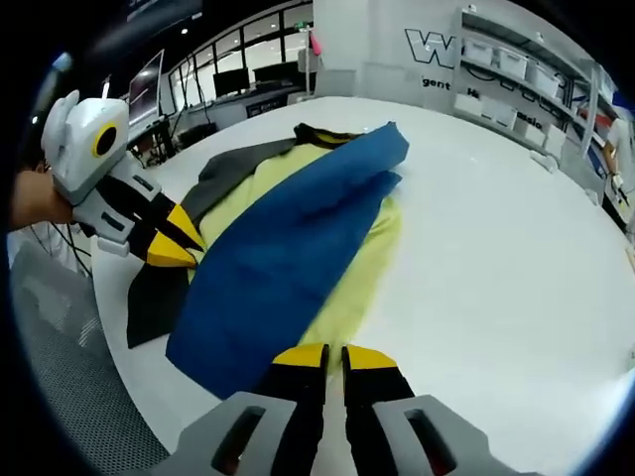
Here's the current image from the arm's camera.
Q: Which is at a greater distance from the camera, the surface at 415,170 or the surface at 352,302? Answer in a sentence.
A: Comparing the surface at 415,170 with the surface at 352,302, the object at greater depth is the surface at 415,170.
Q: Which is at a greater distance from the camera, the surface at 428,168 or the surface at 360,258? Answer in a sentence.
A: Comparing the surface at 428,168 with the surface at 360,258, the object at greater depth is the surface at 428,168.
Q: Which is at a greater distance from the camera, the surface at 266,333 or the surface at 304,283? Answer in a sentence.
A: Comparing the surface at 266,333 with the surface at 304,283, the object at greater depth is the surface at 304,283.
